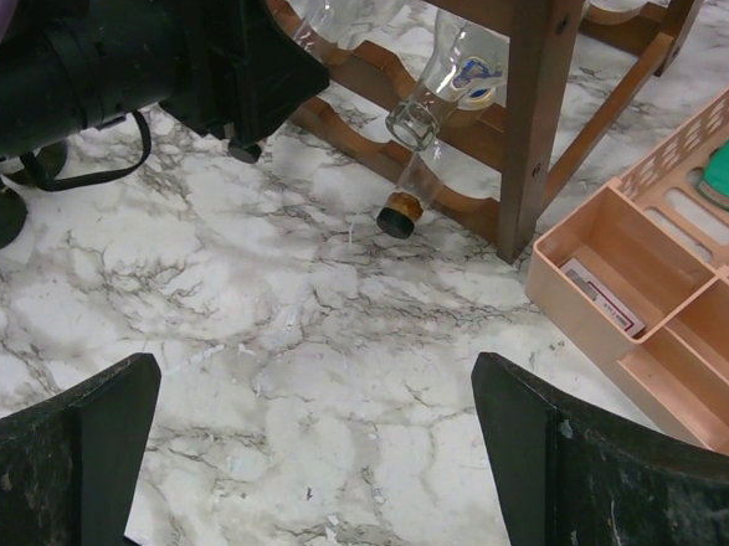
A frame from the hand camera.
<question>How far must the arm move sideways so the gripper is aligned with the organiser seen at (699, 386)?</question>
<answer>right 23.6 centimeters</answer>
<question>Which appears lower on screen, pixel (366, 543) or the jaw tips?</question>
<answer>pixel (366, 543)</answer>
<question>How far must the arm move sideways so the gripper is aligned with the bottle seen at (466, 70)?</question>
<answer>right 8.0 centimeters</answer>
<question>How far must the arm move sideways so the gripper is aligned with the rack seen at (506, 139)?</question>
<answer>right 9.4 centimeters</answer>
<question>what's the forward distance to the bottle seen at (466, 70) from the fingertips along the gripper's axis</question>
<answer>approximately 21.5 centimeters</answer>
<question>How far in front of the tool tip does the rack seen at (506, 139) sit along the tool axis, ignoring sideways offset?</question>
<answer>approximately 16.1 centimeters</answer>
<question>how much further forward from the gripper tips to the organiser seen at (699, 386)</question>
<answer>approximately 9.2 centimeters</answer>
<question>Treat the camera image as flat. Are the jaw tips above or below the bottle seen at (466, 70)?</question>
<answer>below</answer>
